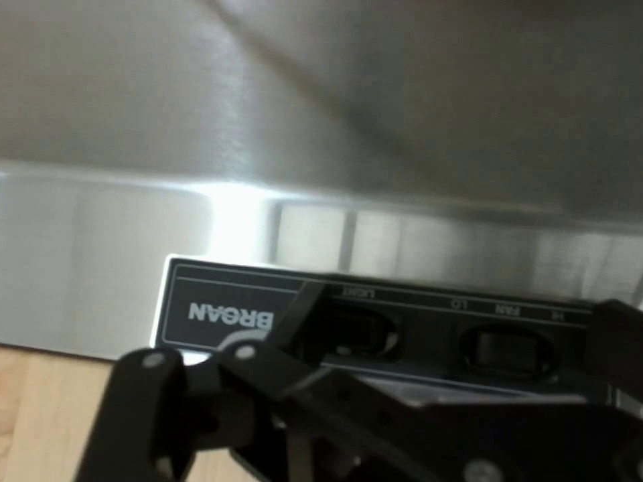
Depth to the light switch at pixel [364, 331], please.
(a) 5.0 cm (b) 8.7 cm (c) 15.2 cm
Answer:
(c) 15.2 cm
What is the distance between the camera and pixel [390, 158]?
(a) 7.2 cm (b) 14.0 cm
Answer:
(b) 14.0 cm
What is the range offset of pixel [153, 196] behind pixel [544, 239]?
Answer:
3.4 cm
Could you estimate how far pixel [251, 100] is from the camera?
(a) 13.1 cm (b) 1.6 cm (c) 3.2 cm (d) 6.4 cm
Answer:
(a) 13.1 cm
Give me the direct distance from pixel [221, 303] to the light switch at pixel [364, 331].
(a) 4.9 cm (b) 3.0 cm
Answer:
(a) 4.9 cm
